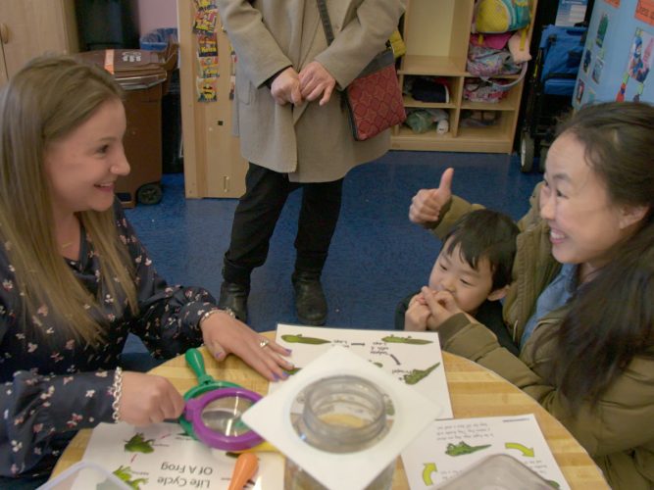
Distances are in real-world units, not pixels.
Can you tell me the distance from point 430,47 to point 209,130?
1787 mm

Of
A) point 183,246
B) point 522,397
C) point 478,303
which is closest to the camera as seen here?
point 522,397

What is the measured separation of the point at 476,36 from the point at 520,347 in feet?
8.70

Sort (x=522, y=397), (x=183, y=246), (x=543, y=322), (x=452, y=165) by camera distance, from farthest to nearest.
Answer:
(x=452, y=165) > (x=183, y=246) > (x=543, y=322) > (x=522, y=397)

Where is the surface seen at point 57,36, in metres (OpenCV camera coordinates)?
(-1.24, -0.96, 2.95)

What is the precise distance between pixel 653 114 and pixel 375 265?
1.64 metres

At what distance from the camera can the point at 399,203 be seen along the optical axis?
10.4 feet

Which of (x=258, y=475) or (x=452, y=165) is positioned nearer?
(x=258, y=475)

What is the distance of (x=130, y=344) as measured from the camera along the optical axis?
211cm

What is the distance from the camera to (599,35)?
3045 millimetres

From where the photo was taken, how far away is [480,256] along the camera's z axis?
149 cm

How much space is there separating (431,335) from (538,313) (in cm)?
35

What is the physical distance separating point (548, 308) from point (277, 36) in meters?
1.08

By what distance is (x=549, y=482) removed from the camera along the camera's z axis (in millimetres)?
814

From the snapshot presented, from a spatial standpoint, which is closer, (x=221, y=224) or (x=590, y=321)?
(x=590, y=321)

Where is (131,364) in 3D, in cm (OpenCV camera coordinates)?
(-38, 23, 126)

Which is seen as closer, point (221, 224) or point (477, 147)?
point (221, 224)

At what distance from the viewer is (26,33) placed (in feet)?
9.52

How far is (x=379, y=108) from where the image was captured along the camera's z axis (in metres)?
1.93

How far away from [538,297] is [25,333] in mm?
1005

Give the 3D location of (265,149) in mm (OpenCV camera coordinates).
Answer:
(-186, -288, 1929)

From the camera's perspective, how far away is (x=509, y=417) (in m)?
0.95

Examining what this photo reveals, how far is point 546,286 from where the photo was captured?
1382mm
